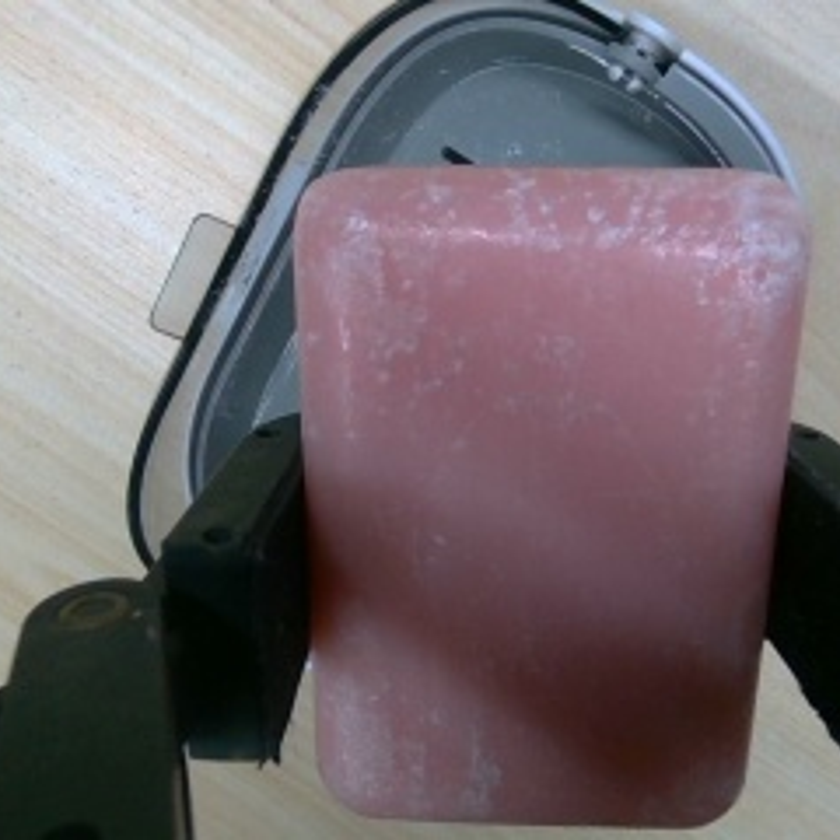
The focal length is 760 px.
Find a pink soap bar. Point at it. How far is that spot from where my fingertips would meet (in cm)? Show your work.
Where the fingertips would meet: at (524, 463), depth ≈ 11.2 cm
Pink soap bar: at (551, 309), depth ≈ 7.3 cm
Forward = object depth − fingertip depth = 7.3 − 11.2 = -3.9 cm
Right of the fingertips ≈ -0.1 cm
Down from the fingertips ≈ -1.7 cm
Straight-line distance = √(forward² + right² + down²) = √((-3.9)² + (-0.1)² + (-1.7)²) = 4.3 cm
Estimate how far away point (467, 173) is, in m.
0.074
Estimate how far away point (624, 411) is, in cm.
7.5
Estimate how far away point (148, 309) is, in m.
0.184
